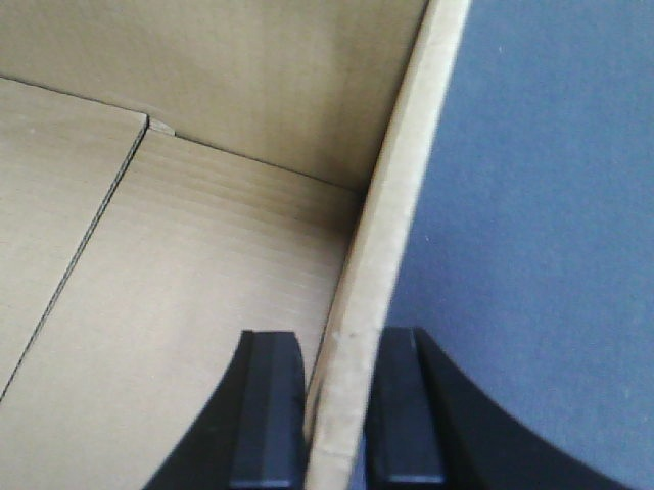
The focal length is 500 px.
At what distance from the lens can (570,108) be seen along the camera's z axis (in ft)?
1.479

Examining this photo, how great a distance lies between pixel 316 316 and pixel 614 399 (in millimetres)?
232

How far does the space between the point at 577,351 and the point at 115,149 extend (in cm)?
34.7

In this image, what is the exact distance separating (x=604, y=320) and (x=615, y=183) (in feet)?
0.395

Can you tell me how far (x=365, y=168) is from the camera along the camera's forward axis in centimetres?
28.7

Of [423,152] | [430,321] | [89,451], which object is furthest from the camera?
[430,321]

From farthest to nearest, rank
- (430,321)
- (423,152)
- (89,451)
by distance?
(430,321) > (89,451) > (423,152)

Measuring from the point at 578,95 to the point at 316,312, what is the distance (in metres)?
0.334

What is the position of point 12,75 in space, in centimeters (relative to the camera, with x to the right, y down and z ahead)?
(-20.0, -9.8, 32.5)

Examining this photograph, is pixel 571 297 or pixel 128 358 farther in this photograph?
pixel 571 297

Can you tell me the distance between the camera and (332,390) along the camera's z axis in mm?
82

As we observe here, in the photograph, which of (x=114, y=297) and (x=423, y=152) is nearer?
(x=423, y=152)

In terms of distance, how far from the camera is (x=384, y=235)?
0.092 meters

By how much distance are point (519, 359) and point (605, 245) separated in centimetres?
12.1

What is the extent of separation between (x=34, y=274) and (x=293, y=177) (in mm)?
160

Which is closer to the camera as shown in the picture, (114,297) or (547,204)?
(114,297)

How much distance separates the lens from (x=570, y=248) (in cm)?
39.8

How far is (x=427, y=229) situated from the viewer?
382 millimetres

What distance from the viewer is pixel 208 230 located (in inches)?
12.17

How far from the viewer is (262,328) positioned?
283mm

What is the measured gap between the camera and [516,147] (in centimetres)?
43.0

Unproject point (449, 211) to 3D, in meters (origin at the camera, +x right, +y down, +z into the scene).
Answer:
(0.096, -0.013, 0.396)

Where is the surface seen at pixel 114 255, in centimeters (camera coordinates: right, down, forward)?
(-12.5, 1.6, 30.0)
